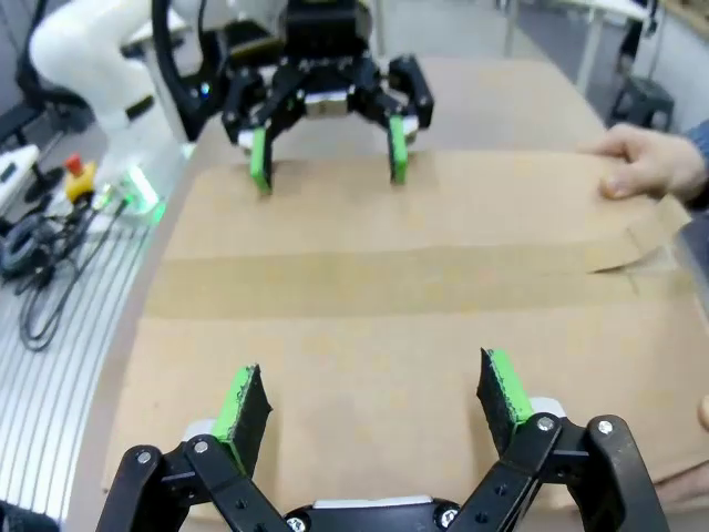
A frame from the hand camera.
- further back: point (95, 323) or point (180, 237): point (95, 323)
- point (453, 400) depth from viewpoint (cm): 17.6
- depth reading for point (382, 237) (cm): 24.2
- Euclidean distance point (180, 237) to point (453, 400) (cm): 19.9
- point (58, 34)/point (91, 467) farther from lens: point (58, 34)
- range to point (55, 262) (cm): 56.3
